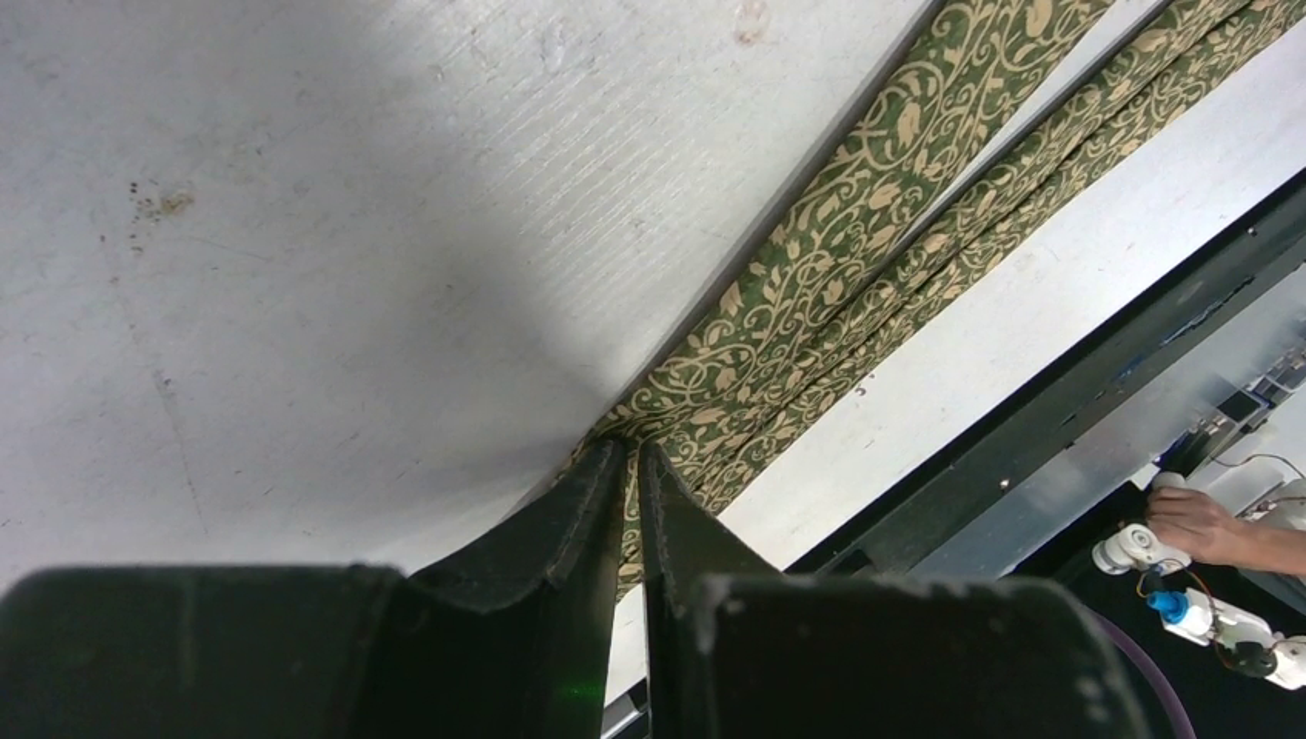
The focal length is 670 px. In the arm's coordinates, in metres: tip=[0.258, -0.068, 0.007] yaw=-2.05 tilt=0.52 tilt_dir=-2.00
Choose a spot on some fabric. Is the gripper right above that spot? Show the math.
Fabric: pixel (800, 330)
Going straight down, the gripper lands at: (619, 442)
Gap right in the image ≈ 0.045 m
Gap up in the image ≈ 0.017 m
Image right, in the arm's axes = (cos(yaw), sin(yaw)) = (cos(-2.05), sin(-2.05)) = (-0.461, -0.887)
Image up, in the arm's axes = (-sin(yaw), cos(yaw)) = (0.887, -0.461)
Move = gap right × image right + gap up × image up = 0.045 × (-0.461, -0.887) + 0.017 × (0.887, -0.461) = (-0.006, -0.048) m
Goal = tip + move = (0.258, -0.068) + (-0.006, -0.048) = (0.252, -0.116) m
Length of the move = √((-0.006)² + (-0.048)²) = 0.048 m
Lined up (within 0.02 m)? 0.048 ≥ 0.02, so no
